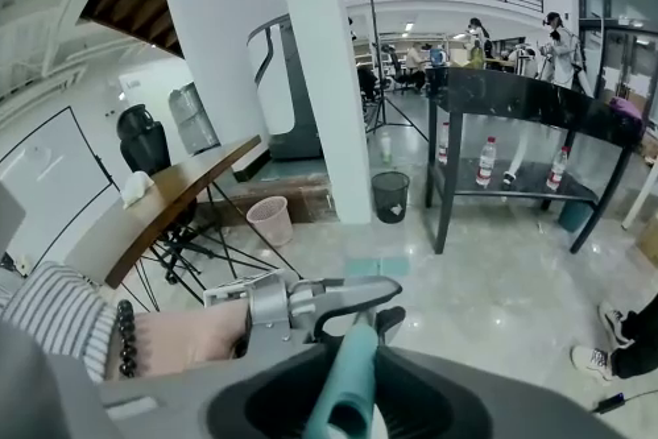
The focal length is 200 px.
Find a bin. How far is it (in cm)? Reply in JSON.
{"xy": [390, 197], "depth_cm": 113.3}
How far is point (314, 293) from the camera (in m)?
0.18
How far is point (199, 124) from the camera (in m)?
1.83
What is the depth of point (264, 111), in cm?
127.6
